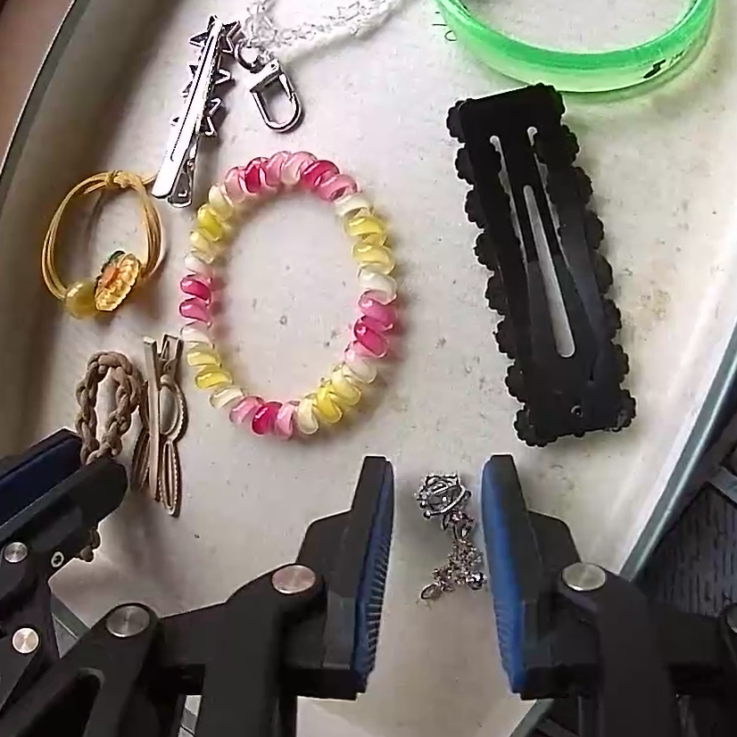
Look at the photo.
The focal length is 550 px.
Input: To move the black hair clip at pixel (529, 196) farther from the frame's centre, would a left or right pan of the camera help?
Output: left
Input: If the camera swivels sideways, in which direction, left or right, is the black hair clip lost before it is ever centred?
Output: left
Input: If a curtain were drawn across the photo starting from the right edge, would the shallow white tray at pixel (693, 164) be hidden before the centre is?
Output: yes
